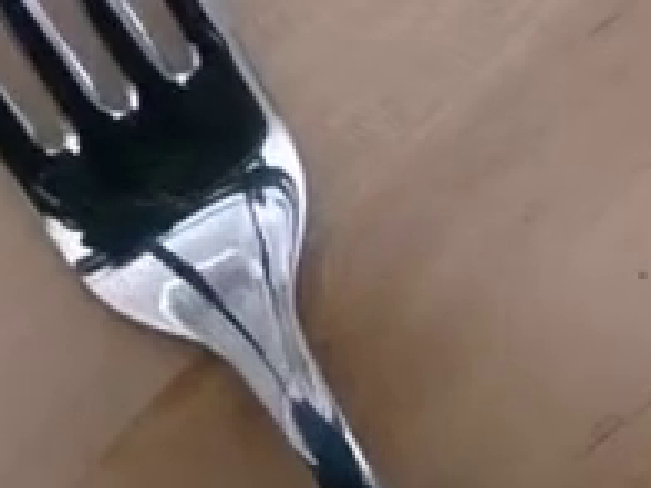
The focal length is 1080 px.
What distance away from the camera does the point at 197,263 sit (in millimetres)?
102

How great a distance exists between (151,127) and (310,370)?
2.7 cm

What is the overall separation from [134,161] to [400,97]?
26 millimetres

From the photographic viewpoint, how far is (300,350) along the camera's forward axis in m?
0.103

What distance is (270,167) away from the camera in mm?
103

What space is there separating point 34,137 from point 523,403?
5.3cm

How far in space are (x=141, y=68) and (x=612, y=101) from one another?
0.149ft

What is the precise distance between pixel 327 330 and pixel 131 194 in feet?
0.074

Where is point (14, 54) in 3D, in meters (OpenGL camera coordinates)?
(-0.029, 0.017, -0.102)

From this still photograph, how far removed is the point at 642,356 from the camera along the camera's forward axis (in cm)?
10.7

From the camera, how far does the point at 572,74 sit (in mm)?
107

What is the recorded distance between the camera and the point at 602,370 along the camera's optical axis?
10.7cm

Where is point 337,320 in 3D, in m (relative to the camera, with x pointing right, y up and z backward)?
(0.001, -0.008, -0.105)

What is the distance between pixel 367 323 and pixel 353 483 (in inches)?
0.61

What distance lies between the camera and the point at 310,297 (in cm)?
10.4

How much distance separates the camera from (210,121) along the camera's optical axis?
10.3 centimetres

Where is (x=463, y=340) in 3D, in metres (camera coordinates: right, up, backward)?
(0.013, -0.010, -0.106)

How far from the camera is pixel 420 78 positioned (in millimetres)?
106
